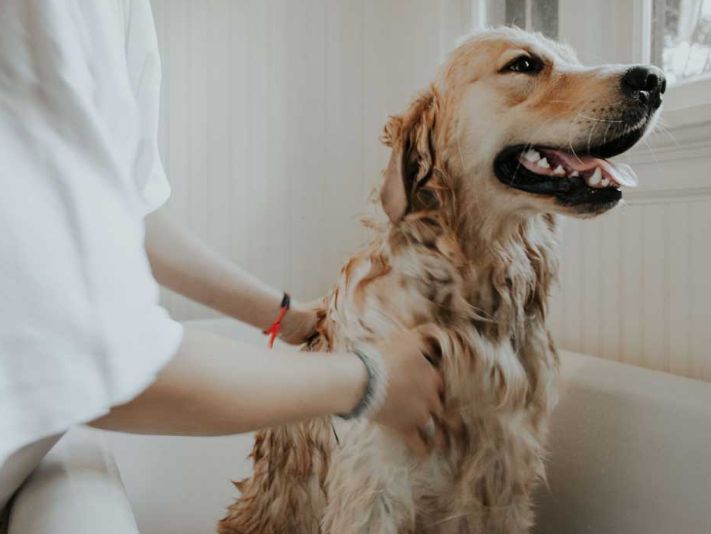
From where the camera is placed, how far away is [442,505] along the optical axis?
0.68m

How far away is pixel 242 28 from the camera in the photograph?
201 cm

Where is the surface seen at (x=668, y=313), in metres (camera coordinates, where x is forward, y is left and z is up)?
(1.08, -0.57, -0.08)

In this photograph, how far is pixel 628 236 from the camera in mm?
1151

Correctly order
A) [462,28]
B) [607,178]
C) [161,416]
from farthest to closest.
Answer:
[462,28] > [607,178] > [161,416]

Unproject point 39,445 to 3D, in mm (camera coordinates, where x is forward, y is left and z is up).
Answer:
(532, 289, -163)

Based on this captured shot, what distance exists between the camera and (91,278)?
0.34 metres

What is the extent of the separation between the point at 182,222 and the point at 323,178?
52 cm

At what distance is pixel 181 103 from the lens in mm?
1965

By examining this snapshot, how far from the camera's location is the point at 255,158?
206 centimetres

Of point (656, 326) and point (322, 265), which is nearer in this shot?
point (656, 326)

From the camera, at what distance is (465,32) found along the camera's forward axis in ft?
5.03

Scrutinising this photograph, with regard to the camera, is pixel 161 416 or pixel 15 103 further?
pixel 161 416

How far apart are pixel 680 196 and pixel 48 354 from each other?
41.6 inches

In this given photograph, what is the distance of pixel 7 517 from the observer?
584 mm

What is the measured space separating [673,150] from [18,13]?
1048 mm

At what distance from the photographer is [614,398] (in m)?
0.94

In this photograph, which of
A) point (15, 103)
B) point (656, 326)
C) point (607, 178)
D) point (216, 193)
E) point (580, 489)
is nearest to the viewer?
point (15, 103)

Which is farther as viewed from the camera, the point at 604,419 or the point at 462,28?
the point at 462,28

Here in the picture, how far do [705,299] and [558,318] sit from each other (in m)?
0.32

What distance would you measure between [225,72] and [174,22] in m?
0.22

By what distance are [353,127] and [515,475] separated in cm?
153

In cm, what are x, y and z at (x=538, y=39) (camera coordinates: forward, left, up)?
(77, -24, 30)
